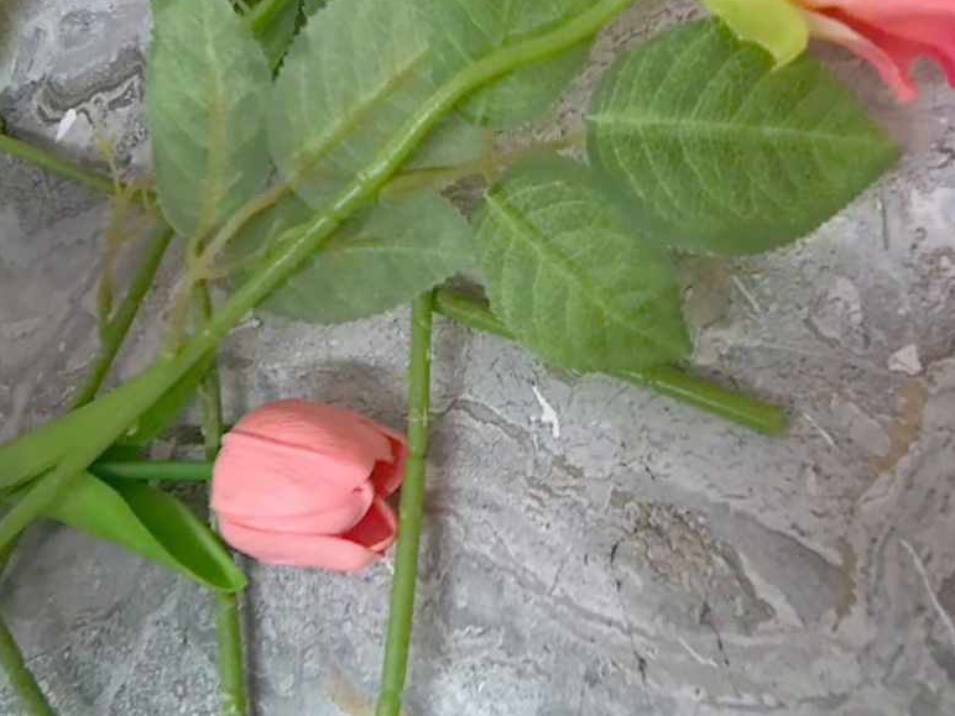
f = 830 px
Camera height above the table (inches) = 7.2
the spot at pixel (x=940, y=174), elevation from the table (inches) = 0.0
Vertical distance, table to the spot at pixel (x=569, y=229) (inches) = 1.8
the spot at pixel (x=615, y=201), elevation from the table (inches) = 1.7
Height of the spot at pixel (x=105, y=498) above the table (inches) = 1.0
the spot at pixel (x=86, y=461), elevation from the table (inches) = 0.9
